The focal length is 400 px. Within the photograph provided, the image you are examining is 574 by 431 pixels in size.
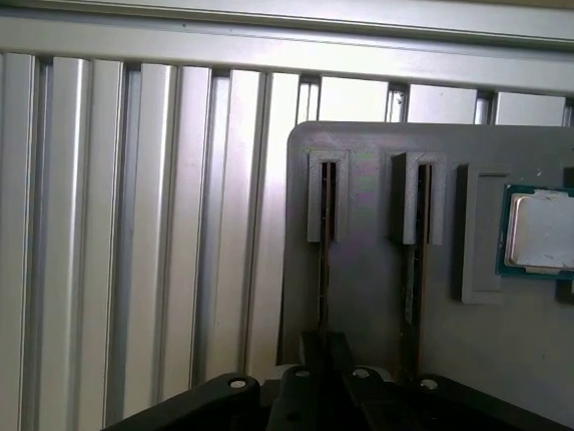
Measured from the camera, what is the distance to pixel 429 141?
0.17 meters

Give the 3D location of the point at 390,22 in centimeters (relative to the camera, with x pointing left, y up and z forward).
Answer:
(-4.5, 8.4, 17.3)

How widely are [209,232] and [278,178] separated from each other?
40 mm

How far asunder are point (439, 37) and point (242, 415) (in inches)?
6.71

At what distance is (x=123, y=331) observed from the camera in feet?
0.60

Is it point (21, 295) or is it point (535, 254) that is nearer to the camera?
point (535, 254)

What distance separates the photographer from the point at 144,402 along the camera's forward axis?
0.18 meters

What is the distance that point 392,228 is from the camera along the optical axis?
0.552 feet

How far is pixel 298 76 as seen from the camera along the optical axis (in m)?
0.18

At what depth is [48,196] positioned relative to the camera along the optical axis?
181 millimetres

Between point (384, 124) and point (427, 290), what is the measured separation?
2.91 inches

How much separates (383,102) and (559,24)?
0.08 metres

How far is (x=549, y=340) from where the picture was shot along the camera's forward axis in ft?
0.56

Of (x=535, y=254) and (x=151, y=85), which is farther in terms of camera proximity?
(x=151, y=85)

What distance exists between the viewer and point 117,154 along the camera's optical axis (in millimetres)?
179

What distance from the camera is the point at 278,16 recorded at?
0.570 feet

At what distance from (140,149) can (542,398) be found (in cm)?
21.1

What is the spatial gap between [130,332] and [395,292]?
12.2cm

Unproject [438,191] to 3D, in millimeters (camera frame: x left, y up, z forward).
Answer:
(-58, 9, 150)

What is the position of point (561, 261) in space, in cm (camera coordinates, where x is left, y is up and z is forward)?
(-11.1, -1.8, 15.6)
